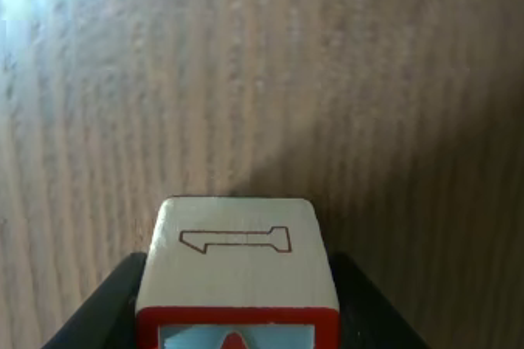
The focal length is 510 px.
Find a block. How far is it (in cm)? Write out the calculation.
Pixel: (237, 307)
Endpoints: (140, 288), (334, 288)
Size in pixels = 334 − 140 = 194 px
True size ≈ 2.9 cm
Depth = focal length × true size / size in pixels = 510 × 2.9 / 194 = 7.6 cm
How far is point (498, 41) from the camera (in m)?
0.091
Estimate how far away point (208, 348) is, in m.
0.073
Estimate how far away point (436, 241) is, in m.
0.105
